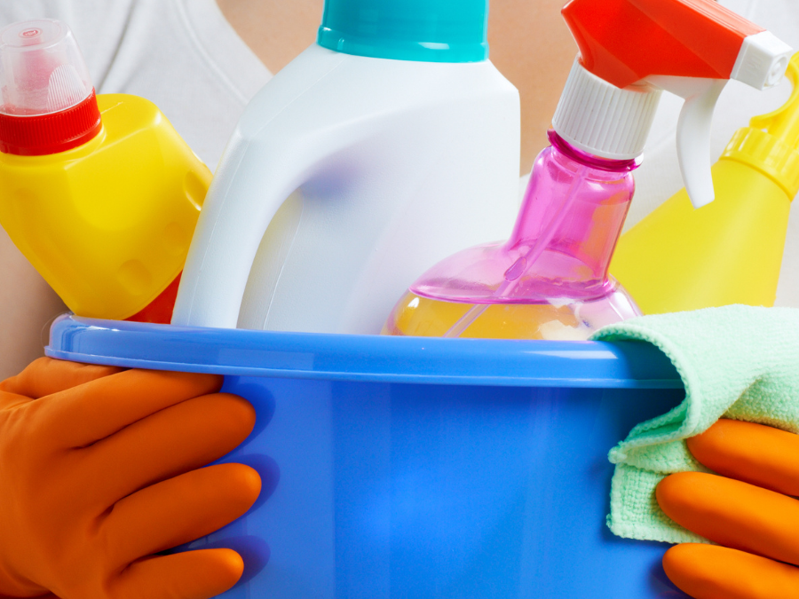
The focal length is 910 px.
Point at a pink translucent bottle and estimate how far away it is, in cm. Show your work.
Location: (534, 261)
Edge pixels: (386, 334), (636, 165)
Size in the image = √((636 - 386)² + (334 - 165)²) = 302 px
True size ≈ 13.4 cm
Distance = focal length × true size / size in the image = 910 × 13.4 / 302 = 40.4 cm
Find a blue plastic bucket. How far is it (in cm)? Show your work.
Location: (421, 460)
Edge pixels: (47, 350), (666, 547)
Size in the image = √((666 - 47)² + (547 - 350)²) = 650 px
True size ≈ 23.6 cm
Distance = focal length × true size / size in the image = 910 × 23.6 / 650 = 33.0 cm
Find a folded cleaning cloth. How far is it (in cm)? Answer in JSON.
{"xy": [736, 390], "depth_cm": 32.5}
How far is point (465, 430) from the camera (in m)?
0.324
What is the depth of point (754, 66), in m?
0.323
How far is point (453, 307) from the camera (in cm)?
39.8
